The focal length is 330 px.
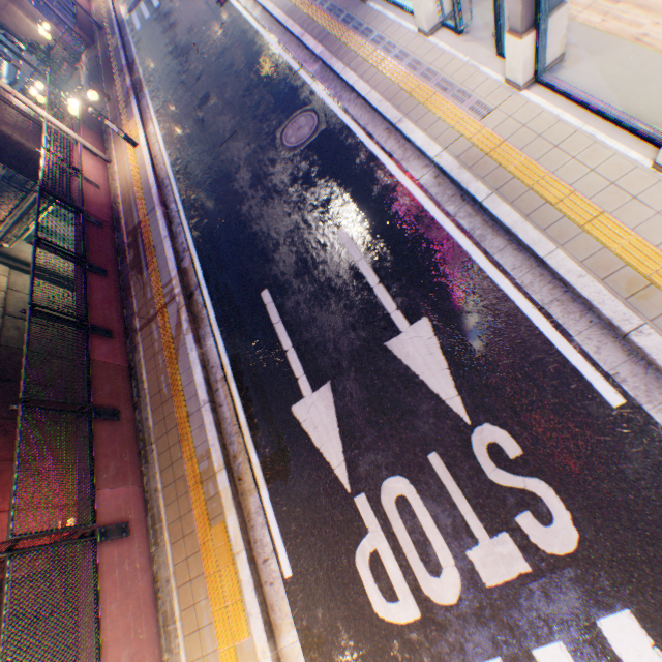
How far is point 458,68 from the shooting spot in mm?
6395

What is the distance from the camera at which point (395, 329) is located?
557 centimetres

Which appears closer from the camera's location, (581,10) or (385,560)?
(385,560)

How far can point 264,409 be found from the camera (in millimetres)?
6348

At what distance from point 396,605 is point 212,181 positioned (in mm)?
10629

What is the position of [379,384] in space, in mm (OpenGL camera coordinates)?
(786, -871, -5410)

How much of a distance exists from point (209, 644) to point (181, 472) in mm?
2741

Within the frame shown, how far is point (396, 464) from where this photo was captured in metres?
4.89

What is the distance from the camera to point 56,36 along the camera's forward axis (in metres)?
20.8

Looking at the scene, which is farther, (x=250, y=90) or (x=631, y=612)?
(x=250, y=90)

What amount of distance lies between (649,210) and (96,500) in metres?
9.45

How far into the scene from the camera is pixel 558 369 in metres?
4.32

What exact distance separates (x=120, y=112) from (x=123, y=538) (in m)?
17.3

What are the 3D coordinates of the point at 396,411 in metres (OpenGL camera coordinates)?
(1.02, -1.24, -5.14)

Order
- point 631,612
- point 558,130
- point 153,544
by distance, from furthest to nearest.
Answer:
point 153,544 > point 558,130 > point 631,612

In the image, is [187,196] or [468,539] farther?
[187,196]

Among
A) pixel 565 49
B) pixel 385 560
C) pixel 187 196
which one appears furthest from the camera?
pixel 187 196

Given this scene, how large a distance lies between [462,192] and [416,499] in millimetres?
4986

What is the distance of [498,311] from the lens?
16.0 ft

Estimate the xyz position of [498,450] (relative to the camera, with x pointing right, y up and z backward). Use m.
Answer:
(2.20, -1.57, -4.36)

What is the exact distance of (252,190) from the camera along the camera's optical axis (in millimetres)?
8688

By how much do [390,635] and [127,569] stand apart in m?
4.57

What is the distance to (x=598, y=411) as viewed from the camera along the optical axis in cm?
400
